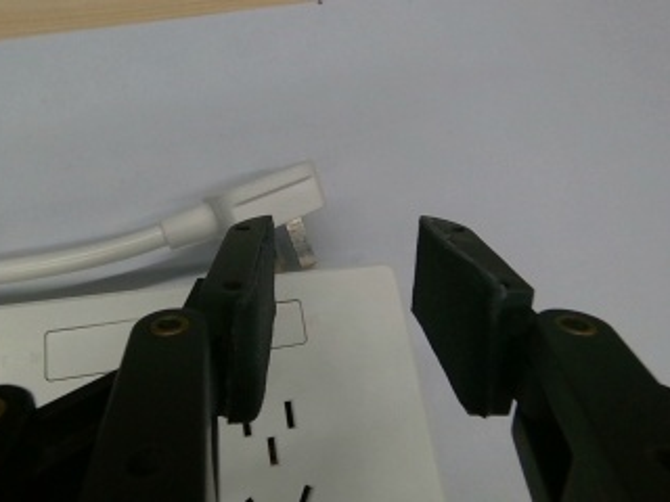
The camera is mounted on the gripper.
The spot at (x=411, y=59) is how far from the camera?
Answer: 21.6 cm
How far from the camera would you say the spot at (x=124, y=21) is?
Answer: 20.6 cm
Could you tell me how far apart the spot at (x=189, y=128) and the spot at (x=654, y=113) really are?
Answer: 23.3 cm
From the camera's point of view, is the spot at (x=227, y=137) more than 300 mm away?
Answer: No
